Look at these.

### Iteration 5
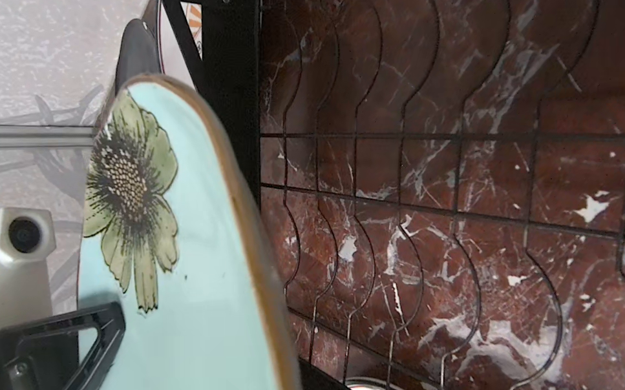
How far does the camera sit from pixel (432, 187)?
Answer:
26.5 cm
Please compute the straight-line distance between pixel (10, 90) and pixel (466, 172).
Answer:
72.3 cm
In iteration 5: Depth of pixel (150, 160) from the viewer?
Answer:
15.4 cm
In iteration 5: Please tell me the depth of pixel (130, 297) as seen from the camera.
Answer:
19.1 cm

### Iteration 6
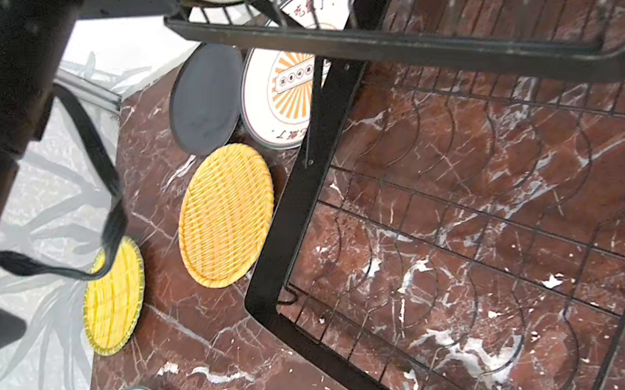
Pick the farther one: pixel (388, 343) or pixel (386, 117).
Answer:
pixel (386, 117)
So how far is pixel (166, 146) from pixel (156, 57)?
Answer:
18.2 cm
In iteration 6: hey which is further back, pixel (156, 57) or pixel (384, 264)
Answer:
pixel (156, 57)

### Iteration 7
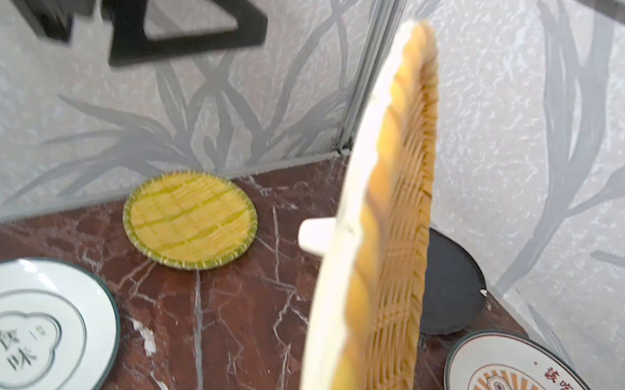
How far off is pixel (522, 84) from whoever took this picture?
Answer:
61.2 cm
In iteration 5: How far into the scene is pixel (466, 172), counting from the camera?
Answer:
24.9 cm
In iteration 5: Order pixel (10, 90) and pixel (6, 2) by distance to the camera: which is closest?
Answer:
pixel (6, 2)

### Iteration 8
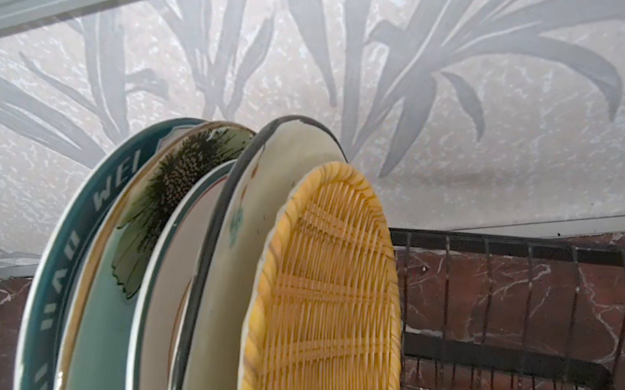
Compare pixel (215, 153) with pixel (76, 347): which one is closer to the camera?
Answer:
pixel (76, 347)
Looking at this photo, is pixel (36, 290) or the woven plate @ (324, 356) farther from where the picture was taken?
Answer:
the woven plate @ (324, 356)
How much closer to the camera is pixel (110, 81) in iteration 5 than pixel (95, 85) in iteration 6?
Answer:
13.0 cm
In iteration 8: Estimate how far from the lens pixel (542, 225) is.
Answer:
55.8 cm
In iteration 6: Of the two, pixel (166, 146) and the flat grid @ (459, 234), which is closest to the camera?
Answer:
the flat grid @ (459, 234)
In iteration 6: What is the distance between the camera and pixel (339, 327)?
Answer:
44.6 cm
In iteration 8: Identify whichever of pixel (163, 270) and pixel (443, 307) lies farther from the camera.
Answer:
pixel (443, 307)
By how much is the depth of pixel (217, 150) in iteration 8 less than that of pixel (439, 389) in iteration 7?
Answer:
31.7 cm
